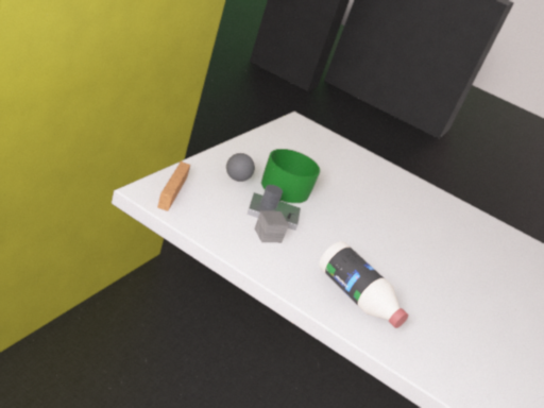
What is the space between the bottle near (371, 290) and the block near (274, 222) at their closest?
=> 3.3 in.
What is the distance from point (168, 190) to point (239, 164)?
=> 7.0 in.
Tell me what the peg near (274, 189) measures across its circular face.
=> 1.3 in.
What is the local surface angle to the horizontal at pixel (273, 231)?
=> 90°.
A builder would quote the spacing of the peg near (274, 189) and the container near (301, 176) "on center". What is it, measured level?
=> 4.0 in.
